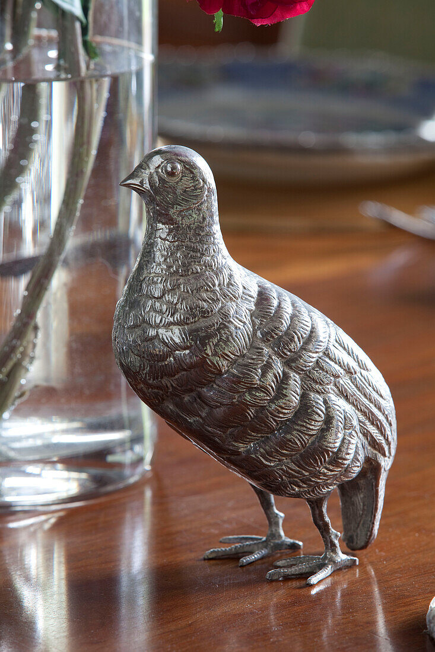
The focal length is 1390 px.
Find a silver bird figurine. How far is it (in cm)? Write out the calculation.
Pixel: (250, 373)
Edges: (132, 171), (355, 562)
Span in pixels = √((355 − 132)² + (562 − 171)²) = 450 px
Real span ≈ 13.2 cm
Distance = focal length × real span / span in pixels = 1390 × 13.2 / 450 = 40.8 cm
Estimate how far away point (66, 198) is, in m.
0.489
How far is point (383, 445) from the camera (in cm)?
42.7
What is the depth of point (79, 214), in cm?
50.2
